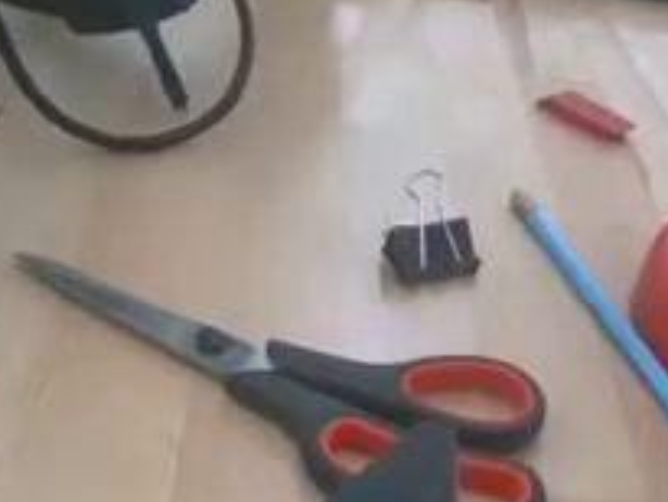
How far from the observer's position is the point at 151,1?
17.87 inches

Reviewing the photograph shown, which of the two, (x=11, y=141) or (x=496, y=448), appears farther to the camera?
(x=11, y=141)

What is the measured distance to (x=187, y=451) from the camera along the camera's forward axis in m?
0.302

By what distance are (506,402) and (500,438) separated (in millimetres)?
23

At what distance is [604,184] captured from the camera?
1.547 feet

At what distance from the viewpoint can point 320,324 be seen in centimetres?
36.2

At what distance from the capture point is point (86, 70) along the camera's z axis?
0.511m

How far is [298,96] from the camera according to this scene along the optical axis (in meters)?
0.515

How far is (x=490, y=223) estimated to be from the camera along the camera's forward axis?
0.432 m

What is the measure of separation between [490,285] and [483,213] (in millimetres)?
53

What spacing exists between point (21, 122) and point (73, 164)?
41 millimetres

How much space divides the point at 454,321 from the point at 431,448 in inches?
10.99

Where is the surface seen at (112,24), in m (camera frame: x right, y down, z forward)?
(-0.085, -0.089, 0.433)

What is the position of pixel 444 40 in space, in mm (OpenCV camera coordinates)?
(66, -119, 600)

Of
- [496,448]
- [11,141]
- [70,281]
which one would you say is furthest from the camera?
[11,141]

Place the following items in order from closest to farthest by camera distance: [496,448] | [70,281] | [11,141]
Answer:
[496,448]
[70,281]
[11,141]

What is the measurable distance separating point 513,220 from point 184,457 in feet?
0.637

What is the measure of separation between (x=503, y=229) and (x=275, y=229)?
94mm

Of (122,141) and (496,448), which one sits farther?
(122,141)

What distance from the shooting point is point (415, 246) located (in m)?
0.396

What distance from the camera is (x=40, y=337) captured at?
13.41 inches

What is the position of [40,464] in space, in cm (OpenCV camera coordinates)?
(-7.8, 5.9, 29.4)
